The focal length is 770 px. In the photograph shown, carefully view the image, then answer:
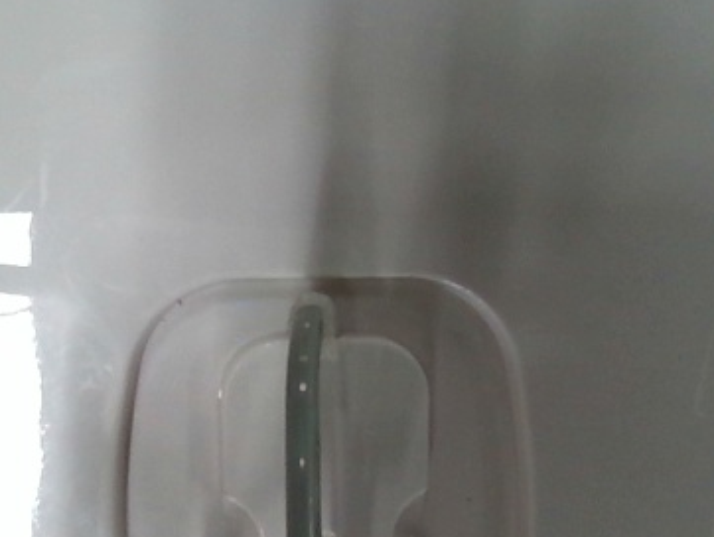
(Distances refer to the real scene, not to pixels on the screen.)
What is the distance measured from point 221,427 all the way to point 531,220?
0.328 ft

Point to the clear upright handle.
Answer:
[306,449]

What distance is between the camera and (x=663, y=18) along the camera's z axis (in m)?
0.20

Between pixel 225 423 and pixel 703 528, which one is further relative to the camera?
pixel 703 528

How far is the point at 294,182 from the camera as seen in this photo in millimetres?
208

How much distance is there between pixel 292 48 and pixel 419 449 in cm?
11.2

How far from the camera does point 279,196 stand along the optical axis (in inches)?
8.24

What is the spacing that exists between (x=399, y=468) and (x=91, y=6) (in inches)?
5.69

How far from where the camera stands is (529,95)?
0.21 metres

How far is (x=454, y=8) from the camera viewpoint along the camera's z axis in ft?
0.66

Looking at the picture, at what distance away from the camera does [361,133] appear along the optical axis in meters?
0.21

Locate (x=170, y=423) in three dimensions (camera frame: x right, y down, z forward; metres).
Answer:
(-0.049, 0.041, 0.196)

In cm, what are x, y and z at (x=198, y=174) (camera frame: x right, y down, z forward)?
(-4.3, -2.5, 20.6)

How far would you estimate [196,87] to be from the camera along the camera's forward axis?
0.20m

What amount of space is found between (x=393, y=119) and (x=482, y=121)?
0.076ft

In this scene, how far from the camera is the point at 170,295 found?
20.8 centimetres
